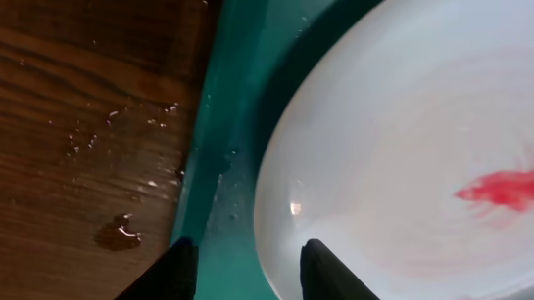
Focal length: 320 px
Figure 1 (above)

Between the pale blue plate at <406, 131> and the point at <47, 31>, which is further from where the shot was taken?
pale blue plate at <406, 131>
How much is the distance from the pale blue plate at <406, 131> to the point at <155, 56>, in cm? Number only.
10.1
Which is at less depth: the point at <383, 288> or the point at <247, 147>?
point at <247, 147>
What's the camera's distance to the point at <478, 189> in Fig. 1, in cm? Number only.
14.4
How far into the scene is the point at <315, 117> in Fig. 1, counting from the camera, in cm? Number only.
12.2
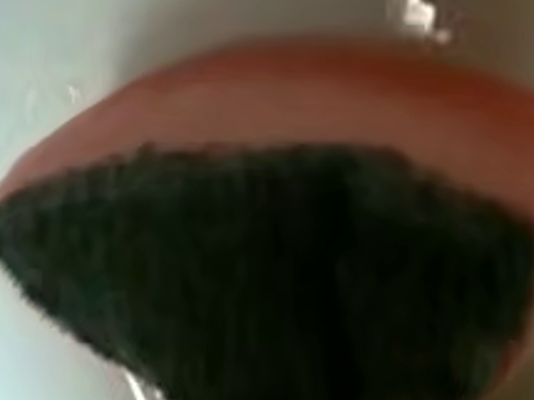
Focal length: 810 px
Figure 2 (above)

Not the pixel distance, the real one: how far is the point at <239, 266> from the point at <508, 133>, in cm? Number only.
3.1
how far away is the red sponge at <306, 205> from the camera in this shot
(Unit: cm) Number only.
6.6
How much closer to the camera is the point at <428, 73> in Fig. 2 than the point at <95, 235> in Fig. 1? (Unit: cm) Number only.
6.8
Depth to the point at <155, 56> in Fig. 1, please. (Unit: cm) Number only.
11.4
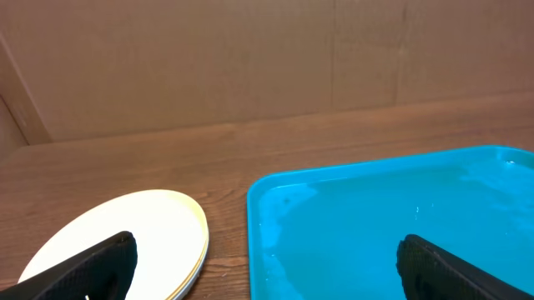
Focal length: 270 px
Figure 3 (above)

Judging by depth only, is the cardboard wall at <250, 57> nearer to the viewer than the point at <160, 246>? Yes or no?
No
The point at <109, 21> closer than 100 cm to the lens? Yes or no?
Yes
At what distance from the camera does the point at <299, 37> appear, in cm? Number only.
55.3
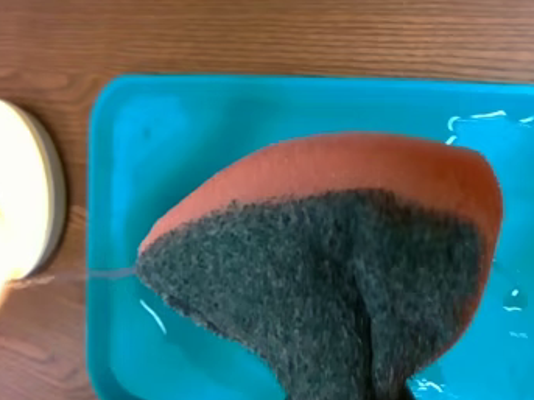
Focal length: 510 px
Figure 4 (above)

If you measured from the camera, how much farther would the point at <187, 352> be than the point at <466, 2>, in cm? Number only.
15.0
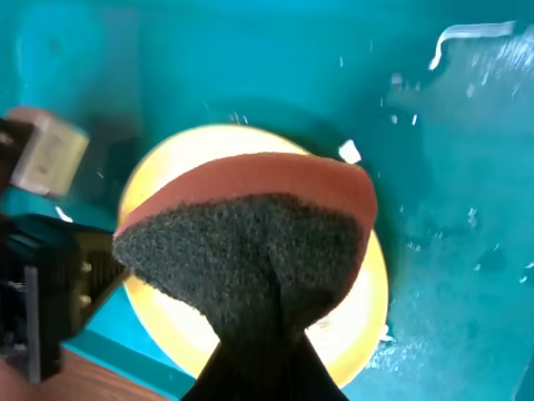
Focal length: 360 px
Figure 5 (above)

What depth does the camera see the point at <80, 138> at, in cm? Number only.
19.8
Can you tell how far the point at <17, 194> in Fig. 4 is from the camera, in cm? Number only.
55.6
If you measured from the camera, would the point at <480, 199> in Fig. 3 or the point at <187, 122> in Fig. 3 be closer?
point at <480, 199> in Fig. 3
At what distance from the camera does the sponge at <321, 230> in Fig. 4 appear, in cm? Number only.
7.0
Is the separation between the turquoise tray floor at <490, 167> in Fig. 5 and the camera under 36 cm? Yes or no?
Yes
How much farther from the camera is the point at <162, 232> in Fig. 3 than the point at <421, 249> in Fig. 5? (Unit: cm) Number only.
12.5
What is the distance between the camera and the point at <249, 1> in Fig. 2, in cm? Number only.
8.4
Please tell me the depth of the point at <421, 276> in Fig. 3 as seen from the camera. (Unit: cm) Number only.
8.2
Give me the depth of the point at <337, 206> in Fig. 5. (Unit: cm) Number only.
7.5
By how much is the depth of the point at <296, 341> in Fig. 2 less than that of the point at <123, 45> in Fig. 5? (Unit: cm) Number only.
17.6
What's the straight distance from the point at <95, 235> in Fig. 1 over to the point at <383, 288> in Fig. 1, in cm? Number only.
14.7
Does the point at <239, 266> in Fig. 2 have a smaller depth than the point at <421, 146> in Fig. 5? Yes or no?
Yes
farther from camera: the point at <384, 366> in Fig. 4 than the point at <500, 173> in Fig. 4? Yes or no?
No
